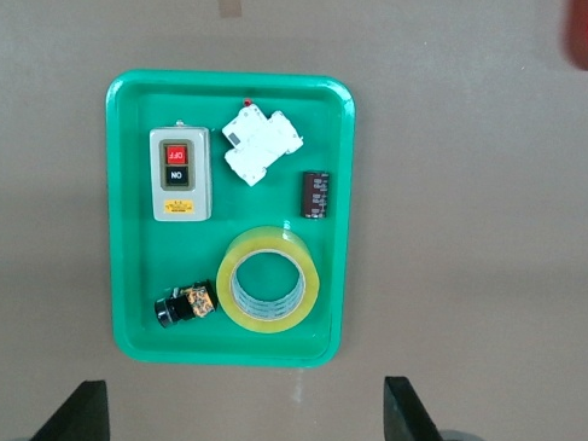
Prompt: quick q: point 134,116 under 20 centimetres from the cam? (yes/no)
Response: No.

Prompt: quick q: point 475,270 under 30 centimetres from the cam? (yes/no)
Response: No.

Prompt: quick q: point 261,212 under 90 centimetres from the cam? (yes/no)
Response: Yes.

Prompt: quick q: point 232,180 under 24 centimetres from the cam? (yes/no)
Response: No.

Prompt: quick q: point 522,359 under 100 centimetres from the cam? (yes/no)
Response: Yes.

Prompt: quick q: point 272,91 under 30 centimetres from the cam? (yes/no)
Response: No.

